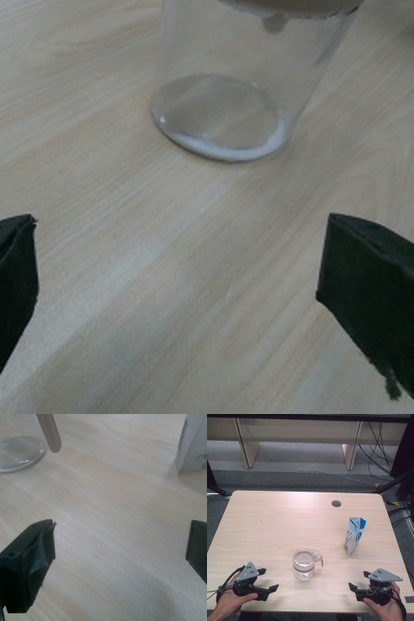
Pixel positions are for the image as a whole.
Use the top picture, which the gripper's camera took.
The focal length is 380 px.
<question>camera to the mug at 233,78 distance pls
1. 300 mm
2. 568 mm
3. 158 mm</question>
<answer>3. 158 mm</answer>
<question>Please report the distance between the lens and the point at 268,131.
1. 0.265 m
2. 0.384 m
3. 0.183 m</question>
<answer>3. 0.183 m</answer>
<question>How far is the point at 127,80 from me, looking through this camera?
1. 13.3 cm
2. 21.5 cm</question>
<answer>2. 21.5 cm</answer>
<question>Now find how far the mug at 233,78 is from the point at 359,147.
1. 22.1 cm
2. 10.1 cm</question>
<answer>2. 10.1 cm</answer>
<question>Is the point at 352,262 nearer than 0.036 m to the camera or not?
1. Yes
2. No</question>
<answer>2. No</answer>
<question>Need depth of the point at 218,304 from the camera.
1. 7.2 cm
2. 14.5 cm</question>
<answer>2. 14.5 cm</answer>
